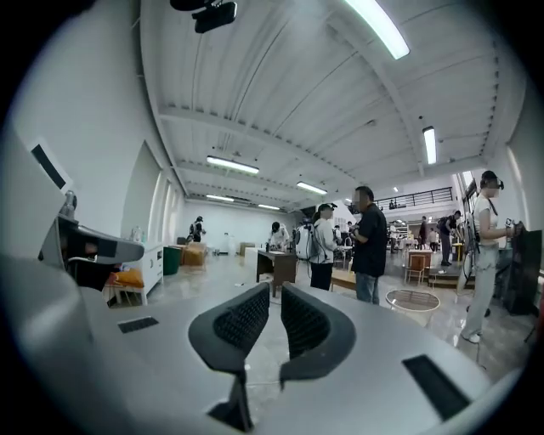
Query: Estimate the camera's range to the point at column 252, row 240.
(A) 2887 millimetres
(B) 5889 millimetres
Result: (B)
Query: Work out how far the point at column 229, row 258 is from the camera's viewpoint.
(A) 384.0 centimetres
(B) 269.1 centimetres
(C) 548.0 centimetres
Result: (C)
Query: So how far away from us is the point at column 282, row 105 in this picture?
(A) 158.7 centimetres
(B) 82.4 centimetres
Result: (A)
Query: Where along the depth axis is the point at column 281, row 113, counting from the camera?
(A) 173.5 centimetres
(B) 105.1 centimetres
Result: (A)
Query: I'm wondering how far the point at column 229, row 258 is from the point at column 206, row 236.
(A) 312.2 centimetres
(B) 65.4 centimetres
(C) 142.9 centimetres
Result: (C)
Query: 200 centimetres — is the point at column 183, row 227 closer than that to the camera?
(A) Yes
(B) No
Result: (B)
